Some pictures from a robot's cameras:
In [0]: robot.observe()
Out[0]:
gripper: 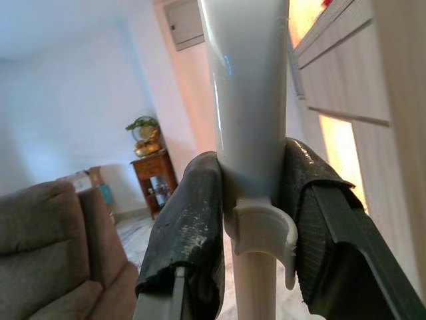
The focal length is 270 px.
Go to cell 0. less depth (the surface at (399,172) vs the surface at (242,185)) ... The surface at (242,185)
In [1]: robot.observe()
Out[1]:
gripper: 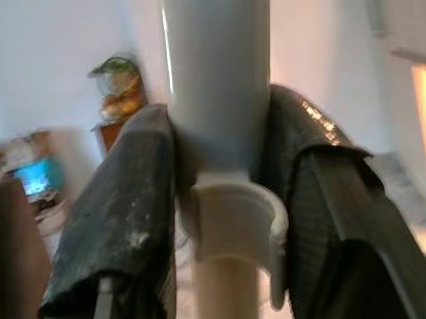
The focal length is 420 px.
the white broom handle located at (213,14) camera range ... 70mm
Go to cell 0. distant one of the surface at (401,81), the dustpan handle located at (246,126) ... The surface at (401,81)
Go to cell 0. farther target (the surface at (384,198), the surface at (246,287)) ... The surface at (384,198)
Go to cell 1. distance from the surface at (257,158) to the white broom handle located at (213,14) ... 28mm
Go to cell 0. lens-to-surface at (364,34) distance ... 950mm
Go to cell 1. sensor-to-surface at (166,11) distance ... 77mm
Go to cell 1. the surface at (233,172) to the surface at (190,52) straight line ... 24mm
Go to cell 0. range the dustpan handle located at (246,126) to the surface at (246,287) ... 70mm
